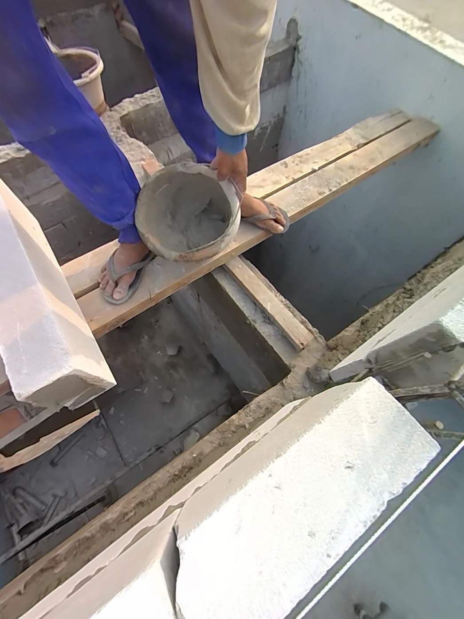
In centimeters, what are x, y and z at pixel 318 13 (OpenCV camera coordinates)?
(40.8, -139.7, 123.4)

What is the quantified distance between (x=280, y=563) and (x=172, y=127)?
1601 mm

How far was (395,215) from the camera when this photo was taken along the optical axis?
4.738 feet

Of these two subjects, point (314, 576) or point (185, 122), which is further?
point (185, 122)

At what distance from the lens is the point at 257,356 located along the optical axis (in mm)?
1015

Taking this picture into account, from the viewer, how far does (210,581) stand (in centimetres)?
23.6

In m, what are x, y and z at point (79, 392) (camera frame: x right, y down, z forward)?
(-0.314, 0.171, 0.538)

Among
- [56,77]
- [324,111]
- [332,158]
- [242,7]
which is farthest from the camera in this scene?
[324,111]

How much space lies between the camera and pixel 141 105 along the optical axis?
1191 mm

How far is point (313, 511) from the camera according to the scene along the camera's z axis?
25.9 centimetres

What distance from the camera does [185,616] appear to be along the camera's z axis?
0.739ft

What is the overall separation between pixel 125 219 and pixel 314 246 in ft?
5.619

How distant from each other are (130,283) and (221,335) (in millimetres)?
719

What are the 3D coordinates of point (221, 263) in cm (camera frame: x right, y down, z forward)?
(-3.4, -14.6, 82.1)

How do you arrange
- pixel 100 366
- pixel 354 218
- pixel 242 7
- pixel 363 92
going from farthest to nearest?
1. pixel 354 218
2. pixel 363 92
3. pixel 100 366
4. pixel 242 7

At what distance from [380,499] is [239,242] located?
2.272 ft

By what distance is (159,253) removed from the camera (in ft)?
2.105

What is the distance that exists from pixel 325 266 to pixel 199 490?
190.0cm

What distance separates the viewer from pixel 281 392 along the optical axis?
727mm

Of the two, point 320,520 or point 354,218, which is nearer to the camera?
point 320,520

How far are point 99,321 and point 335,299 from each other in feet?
6.041

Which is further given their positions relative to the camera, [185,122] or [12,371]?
[185,122]

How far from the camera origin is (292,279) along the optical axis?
2556 millimetres
